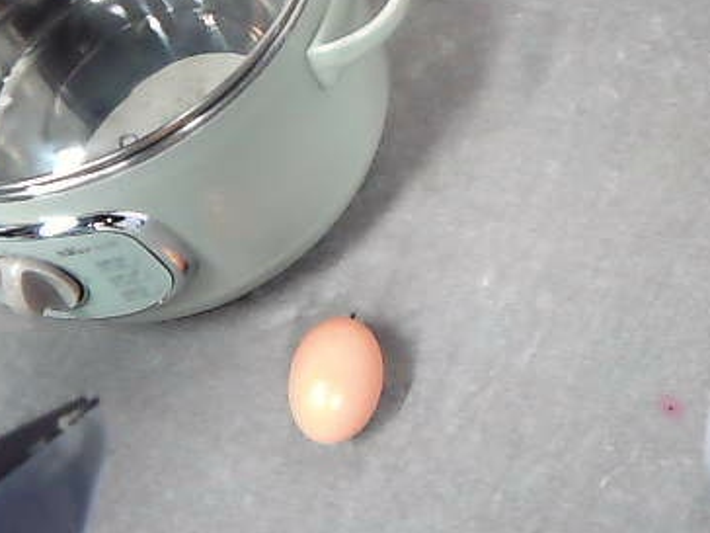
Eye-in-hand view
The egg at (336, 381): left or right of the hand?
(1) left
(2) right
1
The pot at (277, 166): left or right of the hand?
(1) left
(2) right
1
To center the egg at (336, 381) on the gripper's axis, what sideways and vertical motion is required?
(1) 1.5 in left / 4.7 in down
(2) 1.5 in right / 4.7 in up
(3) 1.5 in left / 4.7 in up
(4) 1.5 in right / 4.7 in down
1
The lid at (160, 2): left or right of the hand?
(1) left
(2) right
1
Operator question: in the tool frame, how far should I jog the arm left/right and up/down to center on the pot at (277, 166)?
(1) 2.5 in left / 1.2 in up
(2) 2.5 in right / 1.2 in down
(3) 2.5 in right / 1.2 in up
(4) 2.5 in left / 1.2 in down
4
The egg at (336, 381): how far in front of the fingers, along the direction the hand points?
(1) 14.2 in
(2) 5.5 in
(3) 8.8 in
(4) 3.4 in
3
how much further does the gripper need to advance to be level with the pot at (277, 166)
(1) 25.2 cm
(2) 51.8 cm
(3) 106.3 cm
1
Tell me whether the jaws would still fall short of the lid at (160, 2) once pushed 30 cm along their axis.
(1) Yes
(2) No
1
